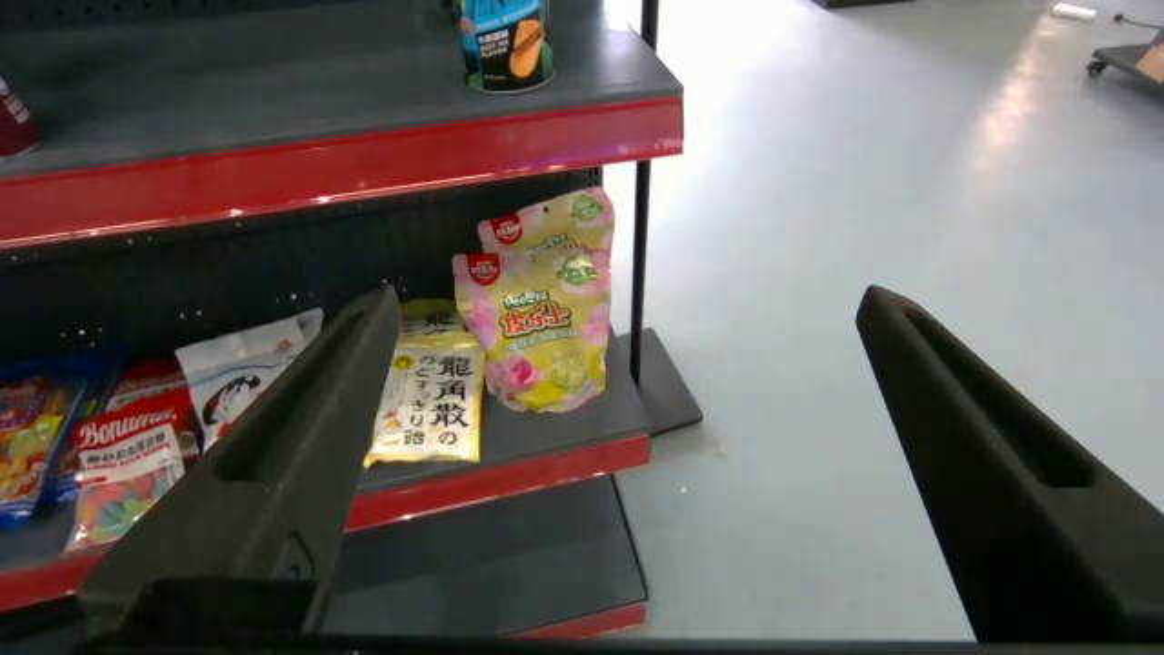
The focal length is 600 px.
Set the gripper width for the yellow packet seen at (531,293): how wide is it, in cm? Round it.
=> 16 centimetres.
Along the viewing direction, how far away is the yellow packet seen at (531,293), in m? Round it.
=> 0.66 metres.
